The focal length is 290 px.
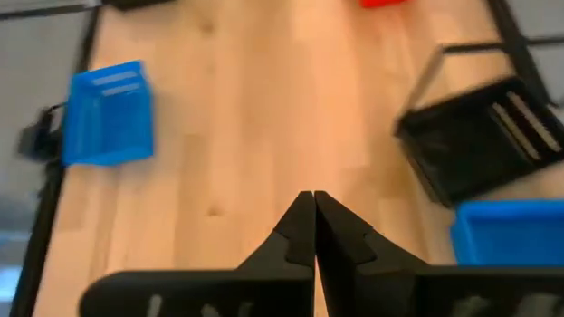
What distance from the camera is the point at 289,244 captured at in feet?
0.216

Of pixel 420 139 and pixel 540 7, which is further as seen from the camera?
pixel 540 7

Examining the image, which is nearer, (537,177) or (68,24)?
(537,177)

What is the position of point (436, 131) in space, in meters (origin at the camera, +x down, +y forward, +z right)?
(-0.035, 0.385, 0.205)

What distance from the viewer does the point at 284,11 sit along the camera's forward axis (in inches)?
21.11

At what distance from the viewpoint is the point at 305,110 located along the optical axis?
458 mm

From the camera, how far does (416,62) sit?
474mm

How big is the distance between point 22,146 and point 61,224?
12.5 cm

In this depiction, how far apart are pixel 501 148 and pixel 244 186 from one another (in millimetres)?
339

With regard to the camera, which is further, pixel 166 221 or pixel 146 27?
pixel 146 27

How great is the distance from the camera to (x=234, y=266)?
38.3cm

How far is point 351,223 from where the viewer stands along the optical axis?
77mm

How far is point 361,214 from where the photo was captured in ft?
1.291

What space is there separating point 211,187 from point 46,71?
1.386 ft

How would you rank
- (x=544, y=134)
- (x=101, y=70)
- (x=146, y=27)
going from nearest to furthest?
(x=544, y=134) → (x=101, y=70) → (x=146, y=27)

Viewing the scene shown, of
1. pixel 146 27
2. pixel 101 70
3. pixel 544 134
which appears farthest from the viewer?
pixel 146 27

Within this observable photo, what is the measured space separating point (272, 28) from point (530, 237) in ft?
1.586

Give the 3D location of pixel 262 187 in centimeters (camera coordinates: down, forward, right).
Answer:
(4.2, 41.9, -2.7)

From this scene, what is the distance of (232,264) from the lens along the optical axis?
38.4cm

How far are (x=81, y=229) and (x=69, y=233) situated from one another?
18mm

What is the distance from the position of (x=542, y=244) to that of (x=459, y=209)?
11.7cm

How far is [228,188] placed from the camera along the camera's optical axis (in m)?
0.423

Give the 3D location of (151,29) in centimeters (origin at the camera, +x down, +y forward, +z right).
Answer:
(-24.4, 54.9, -24.7)
